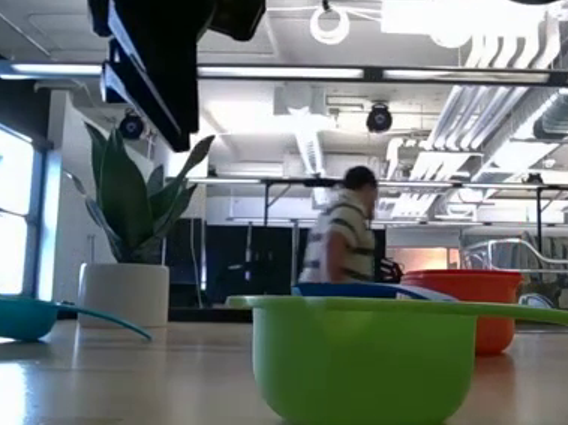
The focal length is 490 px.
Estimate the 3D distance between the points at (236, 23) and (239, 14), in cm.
1.0
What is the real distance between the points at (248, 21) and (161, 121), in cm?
10.4
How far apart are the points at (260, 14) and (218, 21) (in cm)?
3.4
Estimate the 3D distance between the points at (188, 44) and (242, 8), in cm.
7.2
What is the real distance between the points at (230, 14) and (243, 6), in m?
0.014
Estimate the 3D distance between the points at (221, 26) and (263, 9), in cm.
4.0
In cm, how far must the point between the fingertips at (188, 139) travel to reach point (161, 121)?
2.5
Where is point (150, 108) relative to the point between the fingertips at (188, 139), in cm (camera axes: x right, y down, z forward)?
-2.7, -2.2, 0.8
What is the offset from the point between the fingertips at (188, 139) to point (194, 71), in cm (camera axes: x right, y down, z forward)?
0.9, -3.8, -1.5
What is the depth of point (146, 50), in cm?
28.2
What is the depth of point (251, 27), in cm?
36.3
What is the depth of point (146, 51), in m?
0.282
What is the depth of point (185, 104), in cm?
29.5
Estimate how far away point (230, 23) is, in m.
0.359
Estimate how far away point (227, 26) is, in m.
0.362
